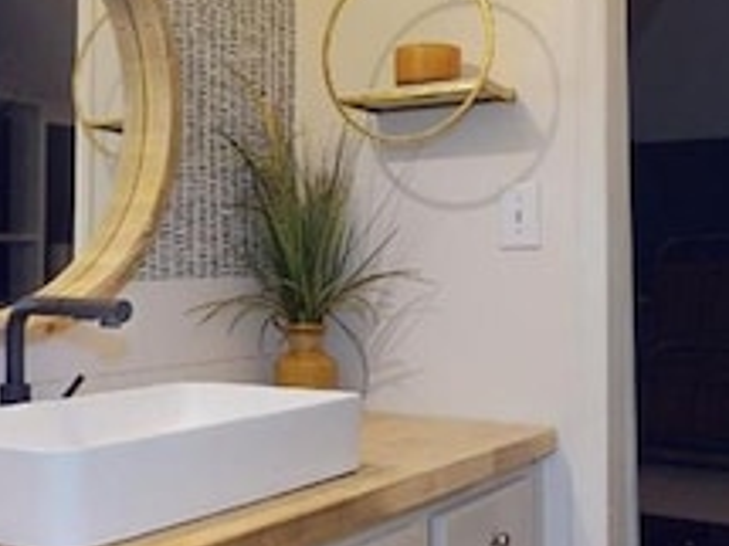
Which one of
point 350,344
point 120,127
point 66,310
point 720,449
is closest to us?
point 66,310

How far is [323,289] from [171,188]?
0.38 meters

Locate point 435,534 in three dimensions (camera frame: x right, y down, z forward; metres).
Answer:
(0.10, 0.39, 1.79)

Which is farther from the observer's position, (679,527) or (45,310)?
(679,527)

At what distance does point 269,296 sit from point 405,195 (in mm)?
333

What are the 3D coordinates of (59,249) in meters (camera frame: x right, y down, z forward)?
(-0.50, -0.04, 1.90)

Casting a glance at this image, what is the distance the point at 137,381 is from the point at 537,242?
76 cm

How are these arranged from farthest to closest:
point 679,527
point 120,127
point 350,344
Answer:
point 679,527 → point 350,344 → point 120,127

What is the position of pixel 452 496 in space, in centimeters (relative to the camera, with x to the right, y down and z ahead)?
(13, 34, 185)

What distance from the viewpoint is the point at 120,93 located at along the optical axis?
80.2 inches

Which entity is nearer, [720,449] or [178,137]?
[178,137]

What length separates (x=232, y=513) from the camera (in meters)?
1.41

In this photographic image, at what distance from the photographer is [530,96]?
7.21ft

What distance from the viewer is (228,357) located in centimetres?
227

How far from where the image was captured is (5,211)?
1.80 m

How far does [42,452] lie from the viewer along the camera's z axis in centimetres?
121

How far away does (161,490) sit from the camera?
1.31m

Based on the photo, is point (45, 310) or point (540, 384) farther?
point (540, 384)

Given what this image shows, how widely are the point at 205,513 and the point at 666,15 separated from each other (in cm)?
614

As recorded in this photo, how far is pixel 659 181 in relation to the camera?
7401 millimetres

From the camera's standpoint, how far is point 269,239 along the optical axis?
2.29 meters

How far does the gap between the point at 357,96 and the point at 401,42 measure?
140 millimetres

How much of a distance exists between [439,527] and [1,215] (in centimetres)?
82
